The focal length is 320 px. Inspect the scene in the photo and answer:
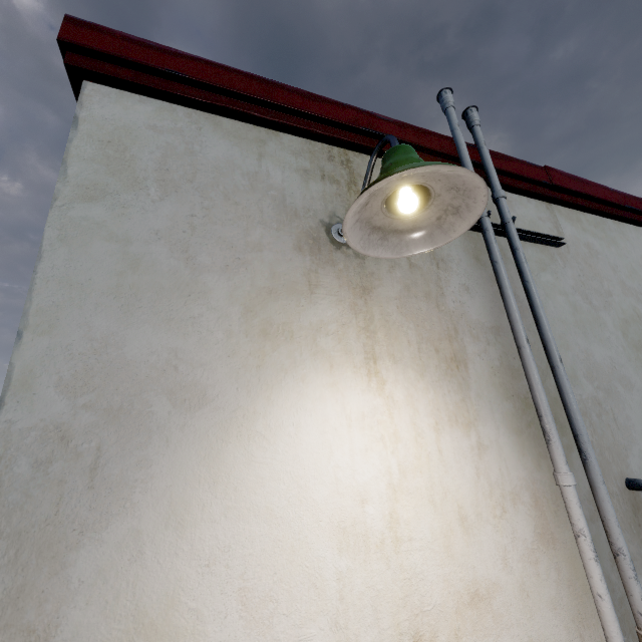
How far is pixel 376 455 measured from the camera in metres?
1.26

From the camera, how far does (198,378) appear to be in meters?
1.13

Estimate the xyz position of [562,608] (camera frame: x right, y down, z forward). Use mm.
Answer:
(978, 1165, 1302)

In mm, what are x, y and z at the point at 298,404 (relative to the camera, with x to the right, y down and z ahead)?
(-86, 319, 1222)

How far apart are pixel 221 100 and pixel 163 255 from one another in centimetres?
89

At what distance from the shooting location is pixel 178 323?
1.17 metres

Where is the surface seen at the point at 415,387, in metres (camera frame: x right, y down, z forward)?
(0.42, 0.30, 1.43)

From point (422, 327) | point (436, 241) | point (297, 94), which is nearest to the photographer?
point (436, 241)

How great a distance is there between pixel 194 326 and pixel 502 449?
4.77 ft

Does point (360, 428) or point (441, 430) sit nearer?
point (360, 428)

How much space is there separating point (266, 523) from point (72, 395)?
2.39ft

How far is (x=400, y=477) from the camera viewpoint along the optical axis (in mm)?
1260

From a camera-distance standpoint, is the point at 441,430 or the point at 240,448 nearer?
the point at 240,448

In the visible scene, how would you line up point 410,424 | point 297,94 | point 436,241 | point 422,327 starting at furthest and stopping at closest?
point 297,94 > point 422,327 > point 410,424 > point 436,241

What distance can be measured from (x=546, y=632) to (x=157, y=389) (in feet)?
5.67

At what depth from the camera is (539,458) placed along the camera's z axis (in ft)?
5.03

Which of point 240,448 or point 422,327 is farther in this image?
point 422,327

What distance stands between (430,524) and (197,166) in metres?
1.79

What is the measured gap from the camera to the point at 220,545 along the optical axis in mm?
982

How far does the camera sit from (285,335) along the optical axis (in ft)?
4.28

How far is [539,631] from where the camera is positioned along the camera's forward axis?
4.05 ft

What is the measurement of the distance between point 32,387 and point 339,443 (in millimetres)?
1006

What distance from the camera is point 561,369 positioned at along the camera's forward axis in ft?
5.35
